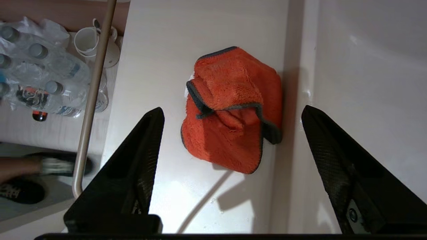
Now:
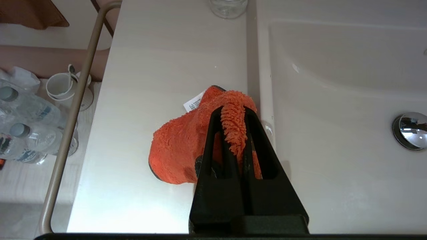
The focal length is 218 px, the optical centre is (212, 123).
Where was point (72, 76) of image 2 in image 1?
[97, 31]
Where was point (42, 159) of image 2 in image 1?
[77, 113]
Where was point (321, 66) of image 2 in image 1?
[381, 30]
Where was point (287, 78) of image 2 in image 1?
[333, 46]
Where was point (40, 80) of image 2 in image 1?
[70, 34]
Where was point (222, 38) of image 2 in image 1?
out of view
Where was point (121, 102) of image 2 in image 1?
[142, 71]
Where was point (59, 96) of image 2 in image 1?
[87, 53]
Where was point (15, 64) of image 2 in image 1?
[45, 17]
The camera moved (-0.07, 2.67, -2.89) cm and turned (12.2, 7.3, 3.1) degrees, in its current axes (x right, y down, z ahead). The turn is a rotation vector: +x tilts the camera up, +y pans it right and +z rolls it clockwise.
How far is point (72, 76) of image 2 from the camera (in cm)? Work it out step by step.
Match in image 1: (97, 31)
Lens distortion: small
Without the rotation = (97, 31) rotated by (-12.2, -7.3, -3.1) degrees = (64, 84)
Shift in x = 64 - 72 = -8 px, too small to triangulate
Estimated depth ≈ 66.9 cm
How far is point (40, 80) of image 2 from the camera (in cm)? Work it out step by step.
Match in image 1: (70, 34)
Lens distortion: small
Without the rotation = (70, 34) rotated by (-12.2, -7.3, -3.1) degrees = (33, 87)
Shift in x = 33 - 40 = -7 px, too small to triangulate
Estimated depth ≈ 78.0 cm
